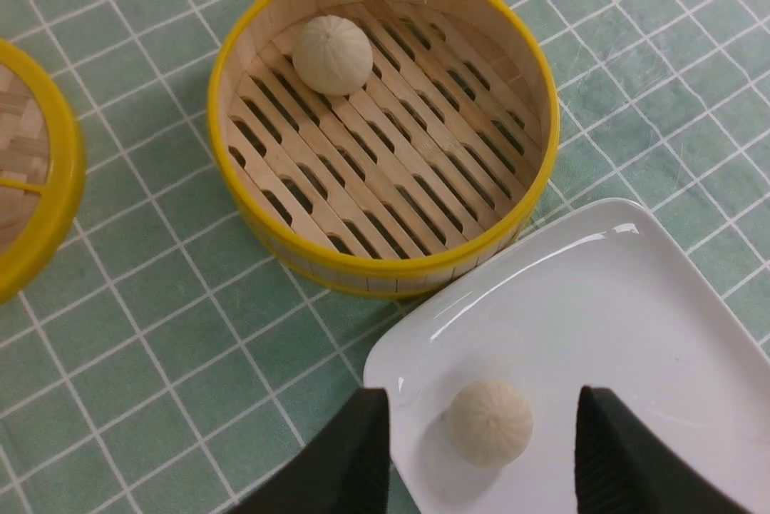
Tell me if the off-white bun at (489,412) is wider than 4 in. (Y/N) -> N
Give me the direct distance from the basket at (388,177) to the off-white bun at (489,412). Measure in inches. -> 6.7 in
